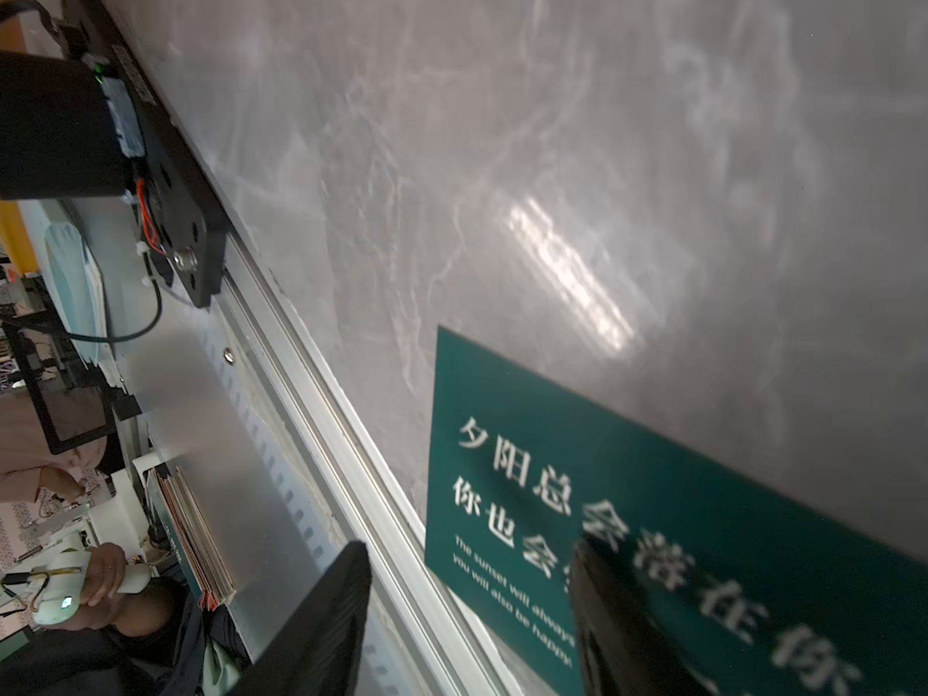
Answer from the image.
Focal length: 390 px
Can you confirm the green card lies to the right of the end effector?
Answer: Yes.
